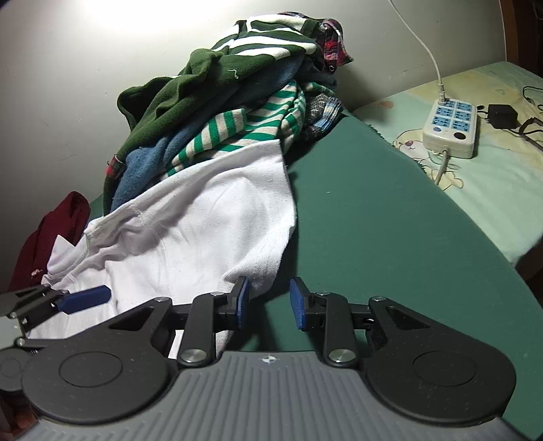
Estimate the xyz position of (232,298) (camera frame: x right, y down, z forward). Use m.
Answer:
(-0.015, 0.033, 0.101)

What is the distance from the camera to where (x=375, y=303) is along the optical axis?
8.5 centimetres

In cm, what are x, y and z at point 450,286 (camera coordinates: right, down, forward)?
(11.5, 4.2, 12.7)

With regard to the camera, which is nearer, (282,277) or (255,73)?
(282,277)

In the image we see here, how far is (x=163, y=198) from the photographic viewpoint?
0.784ft

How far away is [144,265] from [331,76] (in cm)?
36.8

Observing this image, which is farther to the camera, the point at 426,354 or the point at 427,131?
the point at 427,131

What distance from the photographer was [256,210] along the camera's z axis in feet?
0.71

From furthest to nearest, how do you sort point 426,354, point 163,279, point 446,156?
point 446,156, point 163,279, point 426,354

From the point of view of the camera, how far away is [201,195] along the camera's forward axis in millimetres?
241

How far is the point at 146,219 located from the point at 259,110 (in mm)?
172

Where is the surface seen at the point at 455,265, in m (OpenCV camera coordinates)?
(0.123, 0.030, 0.133)

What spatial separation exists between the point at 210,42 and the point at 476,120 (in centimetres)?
55.5

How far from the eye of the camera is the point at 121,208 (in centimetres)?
23.9

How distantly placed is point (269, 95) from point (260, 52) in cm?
5.6

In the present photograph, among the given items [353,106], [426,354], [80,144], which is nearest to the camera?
[426,354]

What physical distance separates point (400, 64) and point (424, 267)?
591mm

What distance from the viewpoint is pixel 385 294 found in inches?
5.68

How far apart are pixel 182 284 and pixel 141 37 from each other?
18.08 inches

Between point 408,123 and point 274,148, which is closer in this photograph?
point 274,148

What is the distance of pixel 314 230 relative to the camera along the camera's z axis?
0.662ft

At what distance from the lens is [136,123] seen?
31.7 centimetres

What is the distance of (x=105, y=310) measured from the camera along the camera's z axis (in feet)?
0.73
